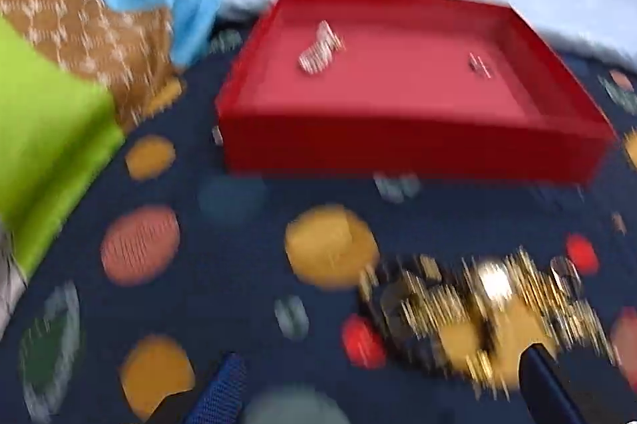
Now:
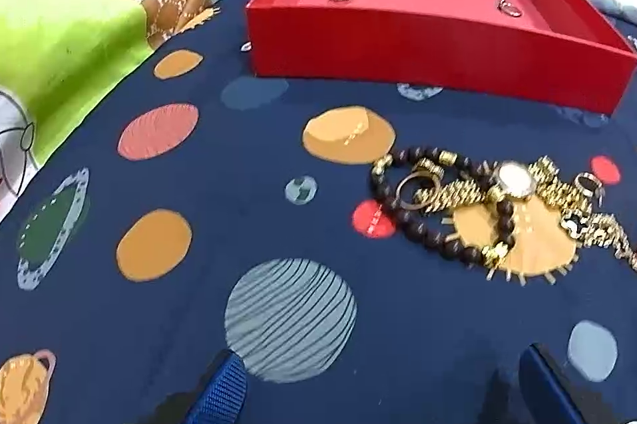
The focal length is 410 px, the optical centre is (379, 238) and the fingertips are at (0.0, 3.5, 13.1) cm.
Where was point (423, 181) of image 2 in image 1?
[410, 303]
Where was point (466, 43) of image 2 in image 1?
[442, 138]
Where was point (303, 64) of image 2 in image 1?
[278, 164]
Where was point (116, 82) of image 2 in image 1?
[90, 176]
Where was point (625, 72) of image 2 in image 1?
[600, 148]
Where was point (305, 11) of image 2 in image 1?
[279, 118]
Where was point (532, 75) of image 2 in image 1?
[508, 160]
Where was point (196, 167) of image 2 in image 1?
[186, 294]
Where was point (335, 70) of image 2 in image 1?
[311, 167]
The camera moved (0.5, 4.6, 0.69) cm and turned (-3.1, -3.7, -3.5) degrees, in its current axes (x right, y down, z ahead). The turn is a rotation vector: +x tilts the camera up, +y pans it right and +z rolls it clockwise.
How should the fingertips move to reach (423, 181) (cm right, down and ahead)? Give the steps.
In image 1: (410, 303)
Lens distortion: small
With the camera's turn undone = (410, 303) rotated by (3.1, 3.7, 3.5) degrees = (433, 283)
Parallax in y = 283 − 181 = 102 px
Pixels from centre = 283 − 238 = 45 px
Depth = (focal length × move down − pixels from centre × move ahead) ÷ parallax = (410 × 4.6 − 45 × 0.69) ÷ 102 = (1886 − 31.05) ÷ 102 = 1854.95 ÷ 102 = 18.2 cm
Right of the camera = (x − centre x) × depth ÷ focal length = (423 − 379) × 18.2 ÷ 410 = 2.0 cm
Down from the camera = (y − centre y) × depth ÷ focal length = (181 − 238) × 18.2 ÷ 410 = -2.5 cm
Offset = (right, down, depth) − fingertips = (2.0, -2.5, 18.2) − (0.0, 3.5, 13.1) = (2.0, -6.0, 5.1) cm
Between the fingers? no
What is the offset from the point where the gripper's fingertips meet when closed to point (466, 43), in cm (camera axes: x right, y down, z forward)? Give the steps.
In image 1: (442, 138)
Lens distortion: too large to triangulate
Estimated depth ≈ 20.9 cm
Right of the camera ≈ 4.9 cm
Down from the camera ≈ -11.0 cm
Offset = (right, down, depth) − fingertips = (4.9, -11.0, 20.9) − (0.0, 3.5, 13.1) = (4.9, -14.5, 7.8) cm
Between the fingers? no
